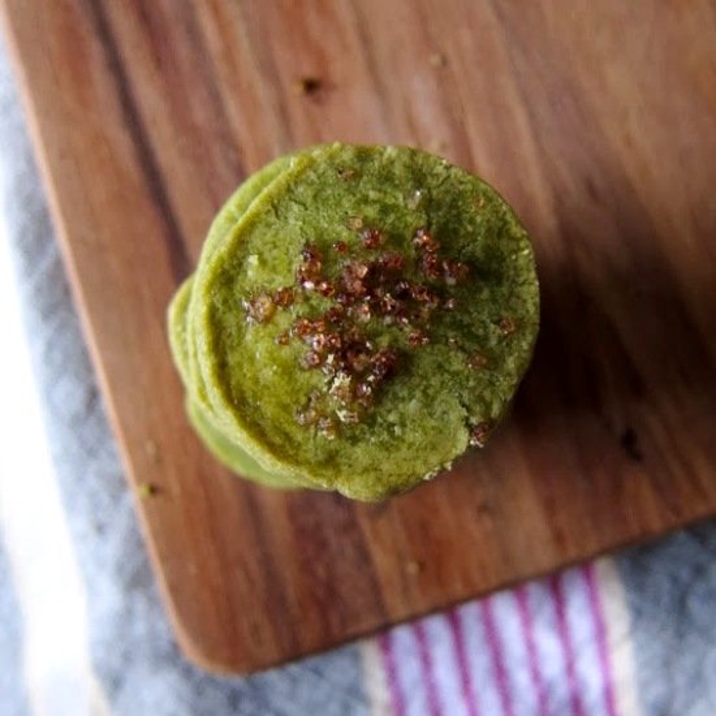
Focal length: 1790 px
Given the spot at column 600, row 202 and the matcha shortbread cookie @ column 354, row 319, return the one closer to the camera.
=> matcha shortbread cookie @ column 354, row 319
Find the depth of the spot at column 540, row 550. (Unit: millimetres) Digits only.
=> 273
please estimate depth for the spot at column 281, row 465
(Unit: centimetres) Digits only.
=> 23.3
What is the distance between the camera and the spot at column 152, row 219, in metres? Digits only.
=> 0.276
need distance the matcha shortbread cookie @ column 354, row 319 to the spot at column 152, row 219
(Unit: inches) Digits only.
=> 2.3
